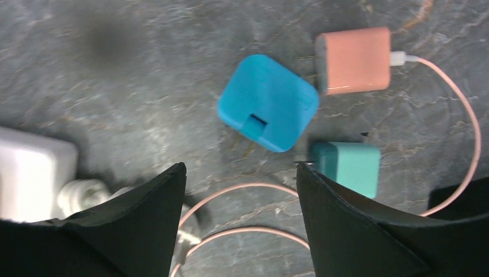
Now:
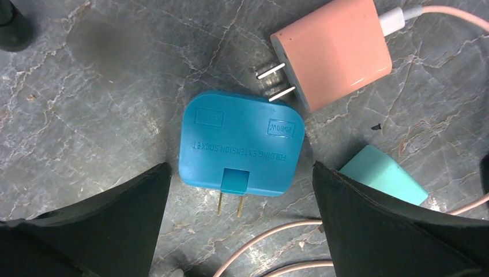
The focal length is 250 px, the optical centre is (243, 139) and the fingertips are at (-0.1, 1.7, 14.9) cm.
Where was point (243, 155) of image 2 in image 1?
[268, 109]
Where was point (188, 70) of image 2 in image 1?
[252, 39]
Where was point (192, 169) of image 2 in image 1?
[227, 105]
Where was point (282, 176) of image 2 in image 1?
[288, 136]
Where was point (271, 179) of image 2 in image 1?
[280, 135]
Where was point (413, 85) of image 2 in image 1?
[398, 113]
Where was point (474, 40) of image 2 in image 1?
[445, 98]
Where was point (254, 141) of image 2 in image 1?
[279, 101]
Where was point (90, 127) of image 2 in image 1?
[166, 49]
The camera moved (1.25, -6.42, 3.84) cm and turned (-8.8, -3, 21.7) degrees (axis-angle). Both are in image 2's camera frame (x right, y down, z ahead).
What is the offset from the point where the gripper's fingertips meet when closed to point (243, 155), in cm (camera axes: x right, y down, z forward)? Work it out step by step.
Same point in image 1: (268, 109)
Lens distortion: small
Corrected for the turn = (268, 109) rotated by (8.8, 3, -21.7) degrees = (261, 60)
Disparity in y = 60 - 155 = -95 px
Pixels from centre = 60 - 139 = -79 px
Depth = (focal length * move down - pixels from centre * move ahead) / disparity = (250 * (-6.42) - (-79) * 3.84) / (-95) = (-1605 - (-303.36)) / (-95) = -1301.64 / (-95) = 13.7 cm
Right of the camera = (x - centre x) * depth / focal length = (243 - 243) * 13.7 / 250 = 0.0 cm
Down from the camera = (y - centre y) * depth / focal length = (155 - 139) * 13.7 / 250 = 0.9 cm
From the fingertips = (right, down, depth) - fingertips = (0.0, 0.9, 13.7) - (-0.1, 1.7, 14.9) = (0.1, -0.8, -1.2) cm
Between the fingers? maybe
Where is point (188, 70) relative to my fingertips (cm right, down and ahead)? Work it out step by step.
Same point in image 1: (252, 39)
Lens distortion: small
Corrected for the turn = (252, 39) rotated by (8.8, 3, -21.7) degrees = (218, -6)
Disparity in y = -6 - 70 = -76 px
Pixels from centre = -6 - 139 = -145 px
Depth = (focal length * move down - pixels from centre * move ahead) / disparity = (250 * (-6.42) - (-145) * 3.84) / (-76) = (-1605 - (-556.8)) / (-76) = -1048.2 / (-76) = 13.8 cm
Right of the camera = (x - centre x) * depth / focal length = (188 - 243) * 13.8 / 250 = -3.0 cm
Down from the camera = (y - centre y) * depth / focal length = (70 - 139) * 13.8 / 250 = -3.8 cm
From the fingertips = (right, down, depth) - fingertips = (-3.0, -3.8, 13.8) - (-0.1, 1.7, 14.9) = (-2.9, -5.5, -1.1) cm
Between the fingers? no
